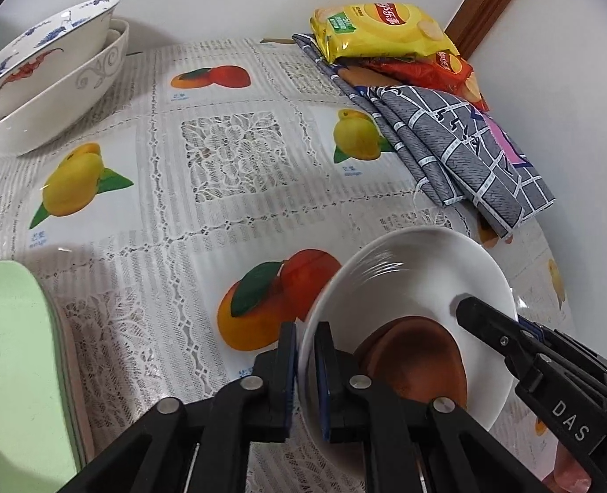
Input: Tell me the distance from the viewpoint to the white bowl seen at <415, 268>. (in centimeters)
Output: 12.9 cm
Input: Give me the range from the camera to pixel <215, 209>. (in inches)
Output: 6.6 in
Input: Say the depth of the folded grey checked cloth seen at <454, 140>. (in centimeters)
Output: 19.6 cm
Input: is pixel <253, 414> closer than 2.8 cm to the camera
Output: nope
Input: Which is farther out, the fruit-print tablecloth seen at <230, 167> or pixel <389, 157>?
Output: pixel <389, 157>
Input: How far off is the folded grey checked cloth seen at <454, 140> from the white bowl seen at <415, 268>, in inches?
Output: 5.7 in
